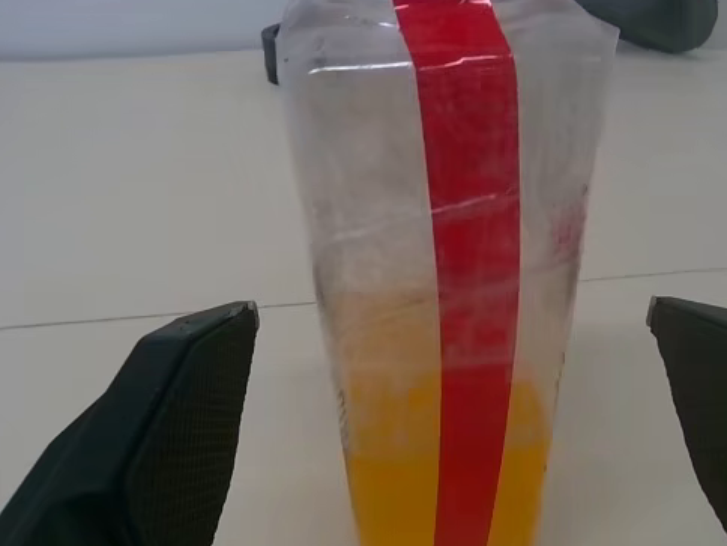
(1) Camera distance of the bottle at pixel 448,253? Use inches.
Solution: That's 3.4 in.
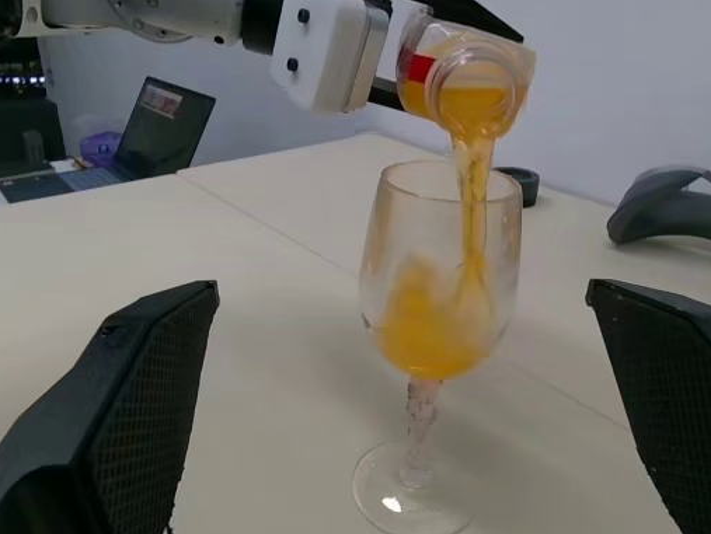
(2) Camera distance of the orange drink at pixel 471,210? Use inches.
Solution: That's 8.0 in.
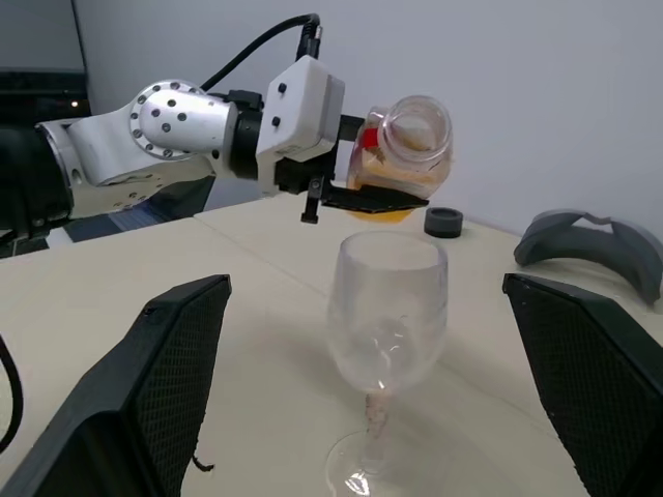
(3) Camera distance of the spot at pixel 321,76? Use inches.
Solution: That's 8.2 in.
